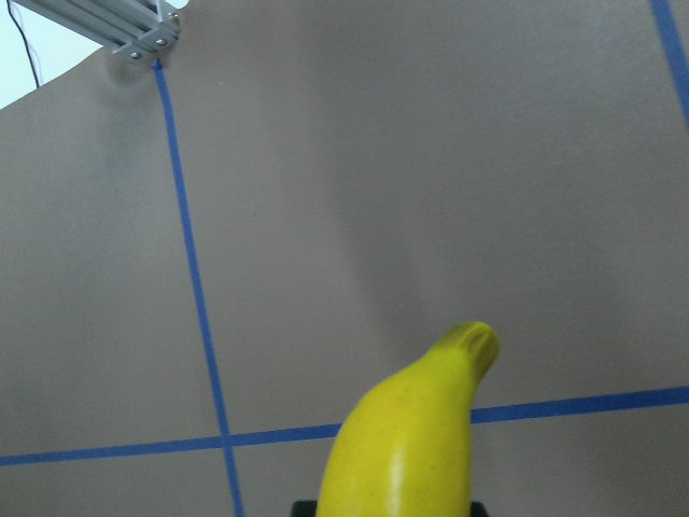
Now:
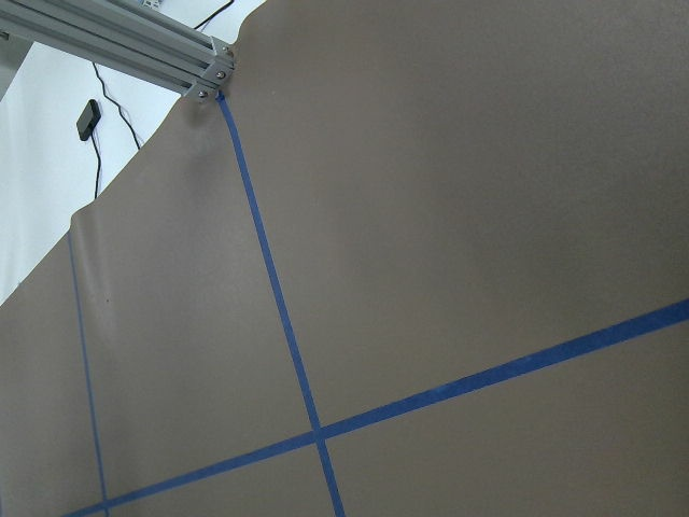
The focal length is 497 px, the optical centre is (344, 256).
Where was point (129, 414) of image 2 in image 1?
[89, 393]
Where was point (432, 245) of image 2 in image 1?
[470, 245]
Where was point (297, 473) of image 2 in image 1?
[300, 466]
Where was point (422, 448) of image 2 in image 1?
hidden
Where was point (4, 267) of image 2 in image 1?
out of view
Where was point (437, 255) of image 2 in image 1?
[476, 257]
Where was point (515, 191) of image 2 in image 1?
[568, 200]
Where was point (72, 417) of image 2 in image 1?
[12, 391]
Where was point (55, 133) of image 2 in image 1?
out of view
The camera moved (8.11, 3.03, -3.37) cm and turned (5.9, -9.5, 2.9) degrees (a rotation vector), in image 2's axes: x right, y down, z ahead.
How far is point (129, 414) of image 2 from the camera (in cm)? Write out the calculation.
In image 1: (89, 393)
Lens distortion: small
Without the rotation = (89, 393) rotated by (-5.9, 9.5, -2.9) degrees = (187, 449)
Disparity in x = 187 - 129 = 58 px
Pixels from centre = 187 - 344 = -157 px
Depth = (focal length · move right - pixels from centre · move ahead) / disparity = (497 · 8.11 - (-157) · (-3.37)) / 58 = (4030.67 - 529.09) / 58 = 3501.58 / 58 = 60.4 cm
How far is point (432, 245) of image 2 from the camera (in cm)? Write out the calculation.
In image 1: (470, 245)
Lens distortion: small
Without the rotation = (470, 245) rotated by (-5.9, 9.5, -2.9) degrees = (563, 288)
Disparity in x = 563 - 432 = 131 px
Pixels from centre = 563 - 344 = 219 px
Depth = (focal length · move right - pixels from centre · move ahead) / disparity = (497 · 8.11 - 219 · (-3.37)) / 131 = (4030.67 - (-738.03)) / 131 = 4768.7 / 131 = 36.4 cm
